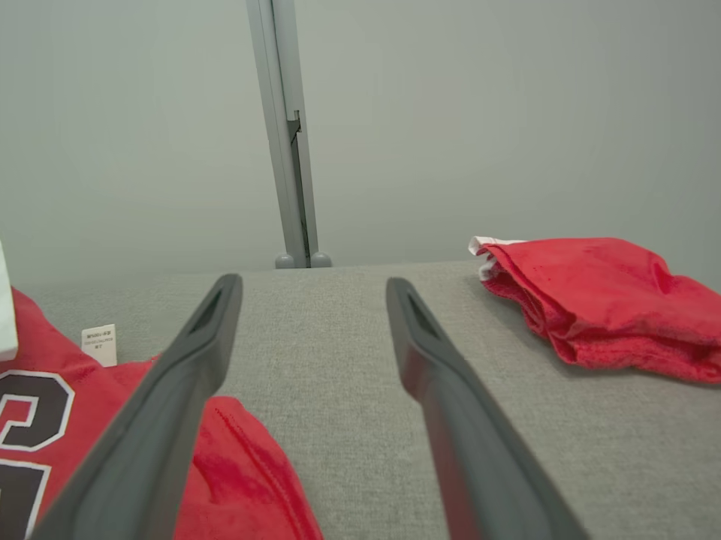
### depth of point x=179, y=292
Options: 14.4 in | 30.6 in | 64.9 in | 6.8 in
14.4 in

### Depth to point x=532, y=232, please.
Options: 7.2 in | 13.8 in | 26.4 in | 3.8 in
26.4 in

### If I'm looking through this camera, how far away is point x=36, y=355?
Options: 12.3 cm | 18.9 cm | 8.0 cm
18.9 cm

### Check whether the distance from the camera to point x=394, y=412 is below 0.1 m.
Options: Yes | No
No

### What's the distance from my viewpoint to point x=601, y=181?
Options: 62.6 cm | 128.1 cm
62.6 cm

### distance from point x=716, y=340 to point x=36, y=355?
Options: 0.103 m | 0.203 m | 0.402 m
0.402 m

